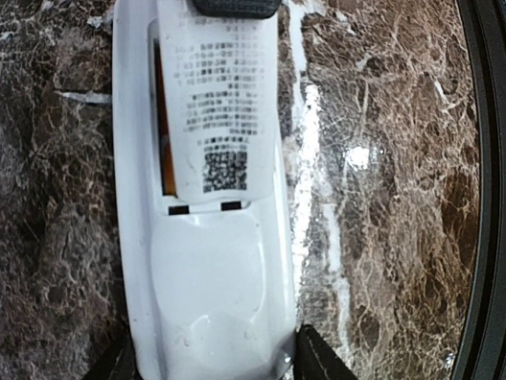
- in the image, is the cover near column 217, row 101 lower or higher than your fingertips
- Higher
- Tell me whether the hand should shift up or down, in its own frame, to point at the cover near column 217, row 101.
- Up
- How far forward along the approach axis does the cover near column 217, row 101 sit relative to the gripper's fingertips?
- Approx. 0.2 inches
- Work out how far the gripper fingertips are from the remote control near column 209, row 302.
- Approx. 0.9 inches
